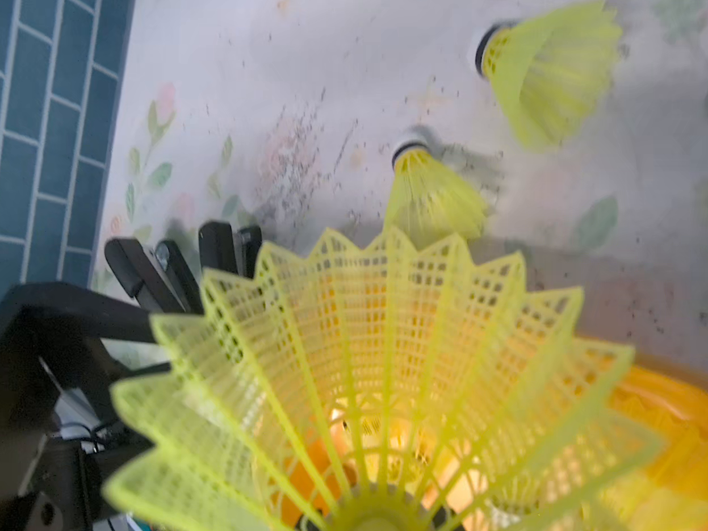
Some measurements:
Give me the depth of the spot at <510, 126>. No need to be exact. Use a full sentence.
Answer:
The distance from the camera to the spot at <510, 126> is 246 mm.
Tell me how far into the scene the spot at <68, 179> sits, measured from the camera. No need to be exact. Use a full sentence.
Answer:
The spot at <68, 179> has a depth from the camera of 582 mm.
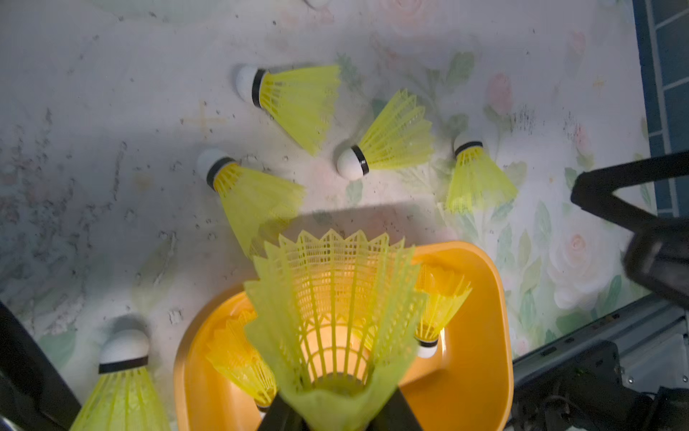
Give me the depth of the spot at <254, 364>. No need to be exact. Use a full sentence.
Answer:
The distance from the camera to the spot at <254, 364> is 167 mm.
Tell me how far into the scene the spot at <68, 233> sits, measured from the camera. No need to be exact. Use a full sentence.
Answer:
The spot at <68, 233> has a depth from the camera of 169 mm.
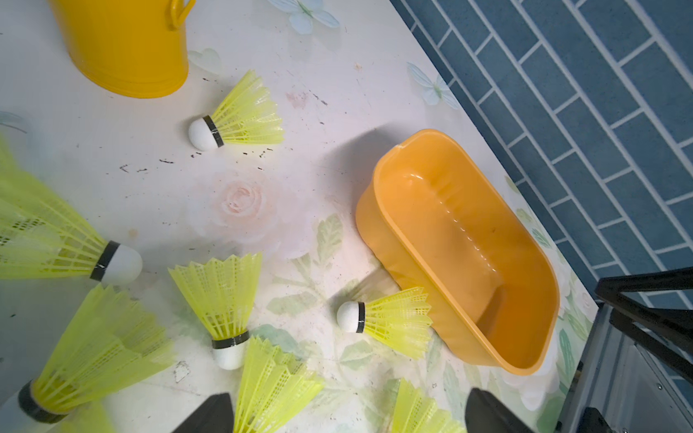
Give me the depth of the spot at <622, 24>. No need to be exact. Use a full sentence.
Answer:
The distance from the camera to the spot at <622, 24> is 366 mm.
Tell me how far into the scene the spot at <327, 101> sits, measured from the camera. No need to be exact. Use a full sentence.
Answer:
The spot at <327, 101> has a depth from the camera of 362 mm.
